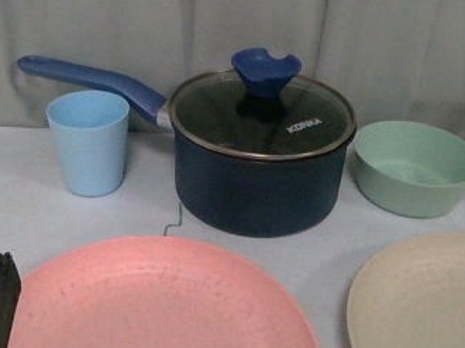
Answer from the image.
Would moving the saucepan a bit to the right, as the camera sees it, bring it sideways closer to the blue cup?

No

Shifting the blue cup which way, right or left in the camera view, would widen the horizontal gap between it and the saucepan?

Left

